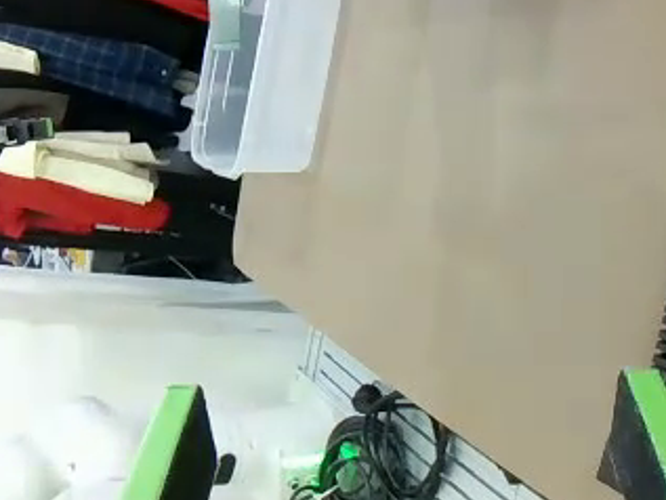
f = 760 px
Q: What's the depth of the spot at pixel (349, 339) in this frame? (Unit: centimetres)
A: 80.8
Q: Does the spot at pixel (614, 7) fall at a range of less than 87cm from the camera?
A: yes
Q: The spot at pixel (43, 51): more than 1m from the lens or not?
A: yes
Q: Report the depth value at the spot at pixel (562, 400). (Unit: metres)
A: 0.526
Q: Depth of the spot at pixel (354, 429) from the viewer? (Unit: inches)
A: 40.1
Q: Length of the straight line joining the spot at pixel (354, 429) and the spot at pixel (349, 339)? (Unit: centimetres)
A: 26.0
